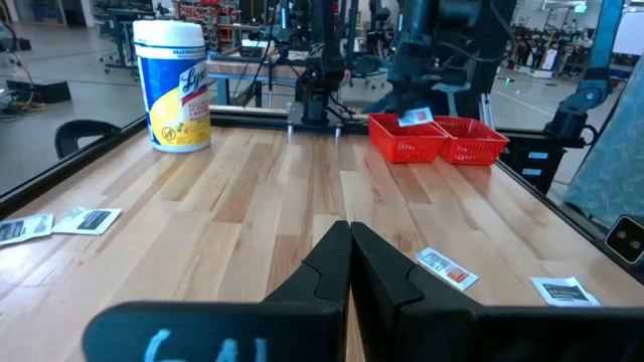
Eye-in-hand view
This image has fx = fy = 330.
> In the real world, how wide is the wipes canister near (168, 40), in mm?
103mm
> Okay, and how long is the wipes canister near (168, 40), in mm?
210mm
